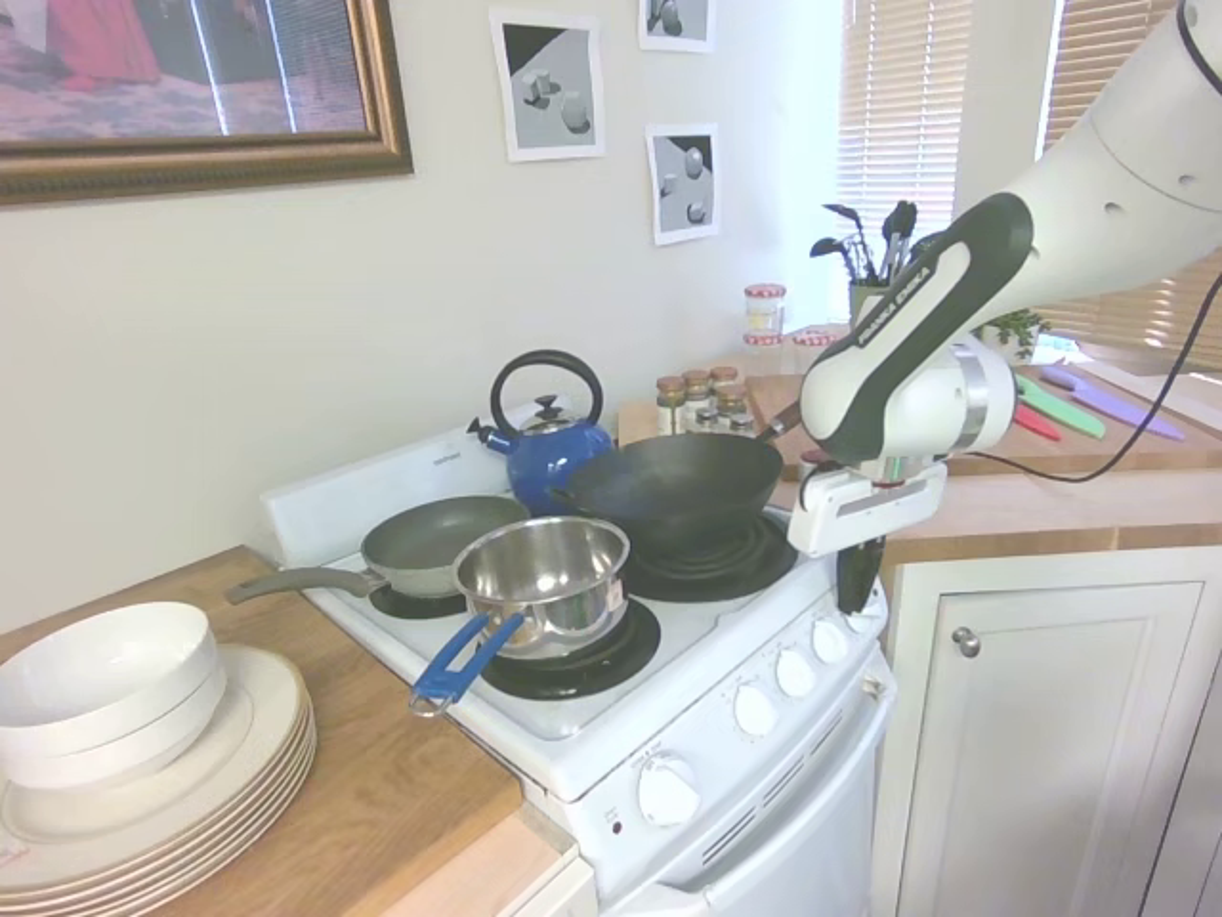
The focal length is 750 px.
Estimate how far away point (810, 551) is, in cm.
73.5
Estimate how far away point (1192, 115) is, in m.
0.381
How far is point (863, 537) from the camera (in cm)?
77.1
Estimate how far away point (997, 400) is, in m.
0.610
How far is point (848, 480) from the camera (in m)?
0.733
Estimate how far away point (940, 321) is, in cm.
50.7
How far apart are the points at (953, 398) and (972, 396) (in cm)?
1.7
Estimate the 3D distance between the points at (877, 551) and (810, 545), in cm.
11.7
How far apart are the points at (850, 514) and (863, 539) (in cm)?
5.4
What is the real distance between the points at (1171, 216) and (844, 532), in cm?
40.1
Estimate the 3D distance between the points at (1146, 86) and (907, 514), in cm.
47.7
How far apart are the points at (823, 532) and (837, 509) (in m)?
0.026
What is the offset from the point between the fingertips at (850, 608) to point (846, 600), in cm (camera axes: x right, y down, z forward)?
-0.7, -1.0, -1.0
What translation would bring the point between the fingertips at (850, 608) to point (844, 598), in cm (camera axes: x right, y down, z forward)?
-0.9, -1.2, -0.9
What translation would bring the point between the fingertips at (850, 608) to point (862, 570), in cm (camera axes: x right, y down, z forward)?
0.2, -4.7, -3.3
